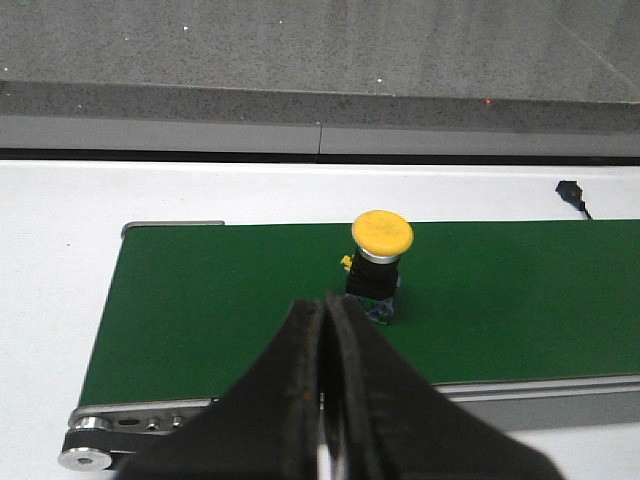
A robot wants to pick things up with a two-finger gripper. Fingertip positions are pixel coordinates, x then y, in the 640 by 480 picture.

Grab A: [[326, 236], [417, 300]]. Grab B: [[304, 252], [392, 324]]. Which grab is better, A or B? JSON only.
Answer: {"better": "A", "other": "slips"}

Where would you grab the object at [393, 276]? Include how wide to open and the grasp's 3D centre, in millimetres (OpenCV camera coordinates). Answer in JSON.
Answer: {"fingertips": [[331, 251], [420, 272]], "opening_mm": 60, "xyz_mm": [36, 28, 328]}

